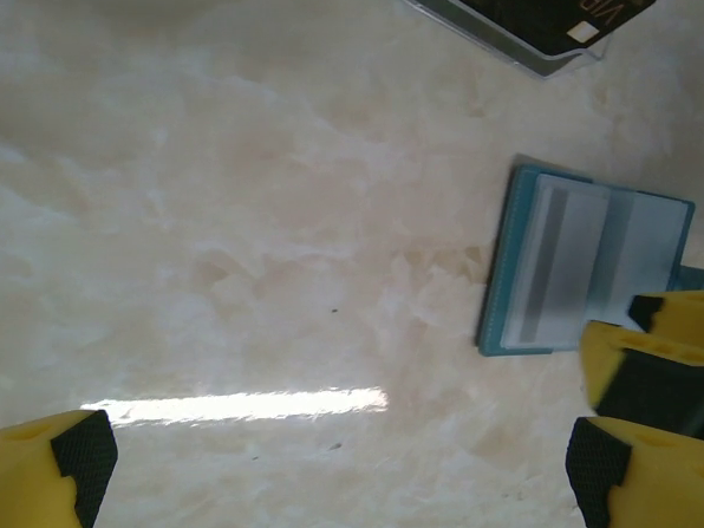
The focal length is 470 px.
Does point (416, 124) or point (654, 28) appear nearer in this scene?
point (416, 124)

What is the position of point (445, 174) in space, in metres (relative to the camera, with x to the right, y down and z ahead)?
(0.045, -0.043, 0.227)

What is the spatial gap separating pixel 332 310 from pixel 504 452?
159 millimetres

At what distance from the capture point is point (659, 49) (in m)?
0.273

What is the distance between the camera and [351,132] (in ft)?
0.660

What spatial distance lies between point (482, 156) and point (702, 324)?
14.1 centimetres

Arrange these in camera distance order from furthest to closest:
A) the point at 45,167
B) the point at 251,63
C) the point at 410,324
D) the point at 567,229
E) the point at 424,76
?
the point at 567,229 → the point at 410,324 → the point at 424,76 → the point at 251,63 → the point at 45,167

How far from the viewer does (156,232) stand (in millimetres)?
175

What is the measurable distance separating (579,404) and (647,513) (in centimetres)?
26.5

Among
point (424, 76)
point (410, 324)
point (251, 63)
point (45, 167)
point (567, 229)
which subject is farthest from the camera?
point (567, 229)

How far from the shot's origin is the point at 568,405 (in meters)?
0.305

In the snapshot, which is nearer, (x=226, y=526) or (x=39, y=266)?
(x=39, y=266)

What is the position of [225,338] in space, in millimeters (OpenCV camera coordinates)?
(-54, 32, 196)

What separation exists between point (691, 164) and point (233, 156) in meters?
0.298

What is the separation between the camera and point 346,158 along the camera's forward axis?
20.3 centimetres

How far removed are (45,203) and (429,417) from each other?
20.7 cm

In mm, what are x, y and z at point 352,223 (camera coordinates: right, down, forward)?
(0, -18, 211)

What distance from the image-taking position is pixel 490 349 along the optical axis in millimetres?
253

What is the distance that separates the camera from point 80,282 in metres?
0.167

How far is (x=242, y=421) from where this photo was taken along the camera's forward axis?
20.7cm

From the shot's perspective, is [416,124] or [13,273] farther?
[416,124]

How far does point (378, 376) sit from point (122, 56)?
176mm

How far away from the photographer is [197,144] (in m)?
0.175
